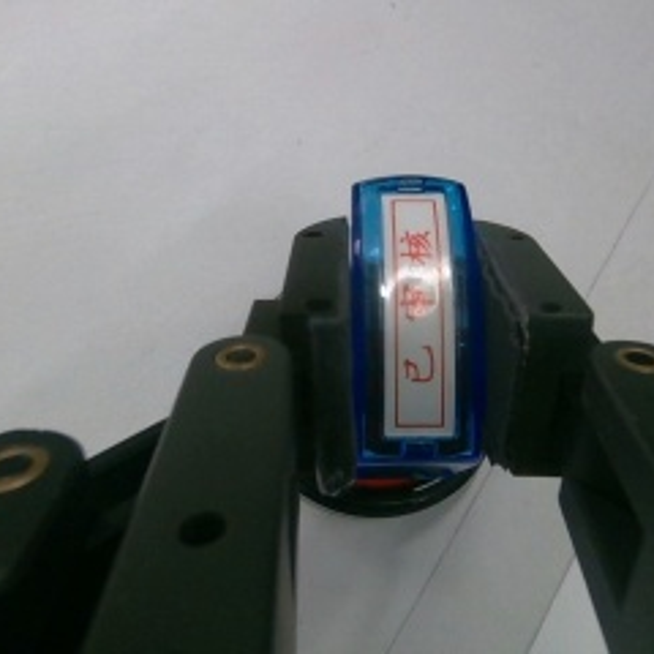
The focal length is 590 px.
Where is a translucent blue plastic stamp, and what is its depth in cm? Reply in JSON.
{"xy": [418, 312], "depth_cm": 10.1}
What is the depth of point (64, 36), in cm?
19.4
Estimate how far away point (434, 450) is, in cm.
10.2
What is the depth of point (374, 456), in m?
0.10
